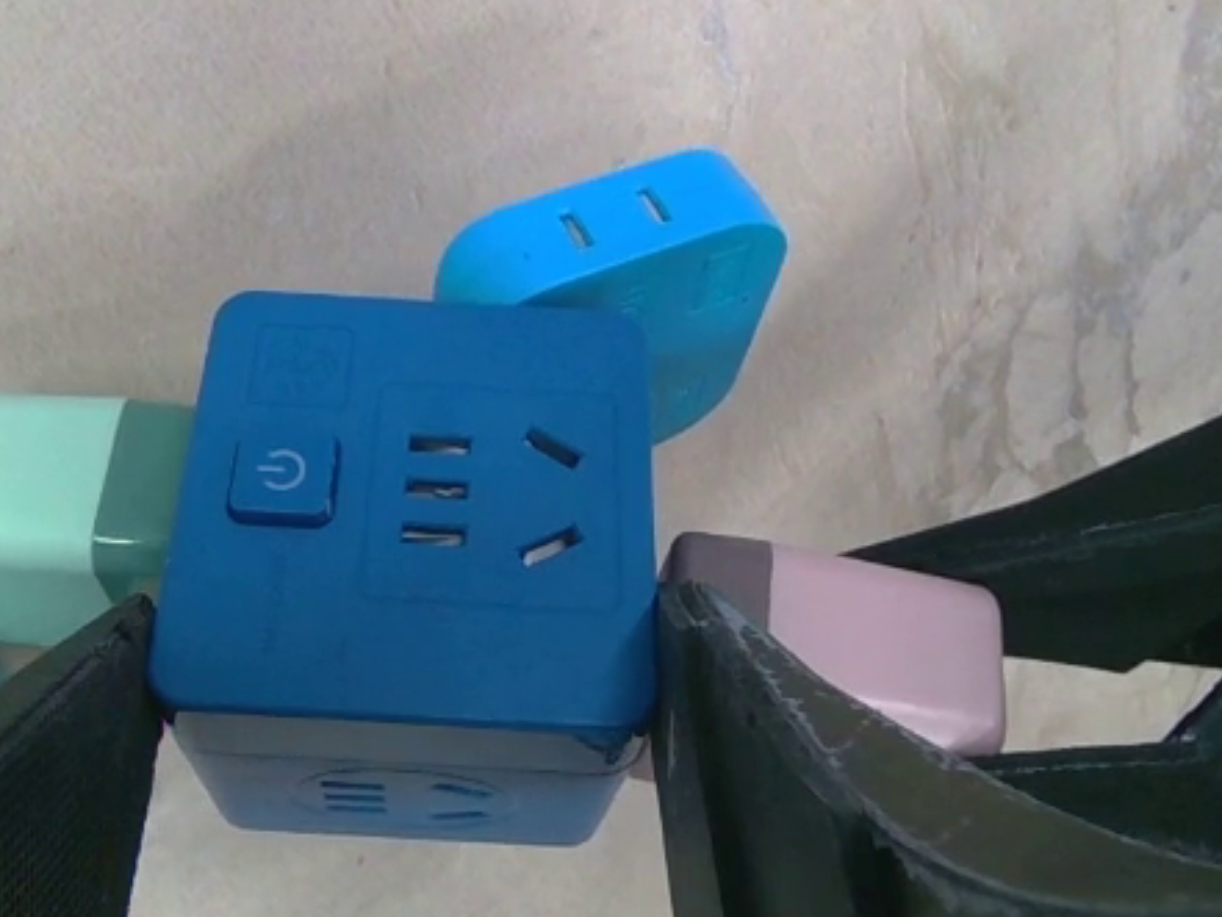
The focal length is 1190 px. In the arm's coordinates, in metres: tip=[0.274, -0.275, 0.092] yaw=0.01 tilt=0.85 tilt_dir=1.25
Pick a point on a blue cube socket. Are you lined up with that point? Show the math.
Blue cube socket: at (400, 633)
Where the gripper would land, going straight down: (425, 604)
Error right in the picture ≈ -0.006 m
Error up in the picture ≈ -0.001 m
Picture right, in the arm's axes = (cos(yaw), sin(yaw)) = (cos(0.01), sin(0.01)) = (1.000, 0.010)
Picture up, in the arm's axes = (-sin(yaw), cos(yaw)) = (-0.010, 1.000)
Move = error right · picture right + error up · picture up = -0.006 · (1.000, 0.010) + (-0.001) · (-0.010, 1.000) = (-0.006, -0.001) m
New position = tip + move = (0.274, -0.275) + (-0.006, -0.001) = (0.268, -0.276) m
Length of the move = √((-0.006)² + (-0.001)²) = 0.006 m
Lined up (within 0.02 m)? 0.006 < 0.02, so yes
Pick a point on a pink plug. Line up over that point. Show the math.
Pink plug: at (890, 633)
Where the gripper would land, going straight down: (425, 604)
Error right in the picture ≈ 0.059 m
Error up in the picture ≈ -0.005 m
Picture right, in the arm's axes = (cos(yaw), sin(yaw)) = (cos(0.01), sin(0.01)) = (1.000, 0.010)
Picture up, in the arm's axes = (-sin(yaw), cos(yaw)) = (-0.010, 1.000)
Move = error right · picture right + error up · picture up = 0.059 · (1.000, 0.010) + (-0.005) · (-0.010, 1.000) = (0.059, -0.004) m
New position = tip + move = (0.274, -0.275) + (0.059, -0.004) = (0.333, -0.279) m
Length of the move = √(0.059² + (-0.004)²) = 0.059 m
Lined up before the move (within 0.02 m)? 0.059 ≥ 0.02, so no
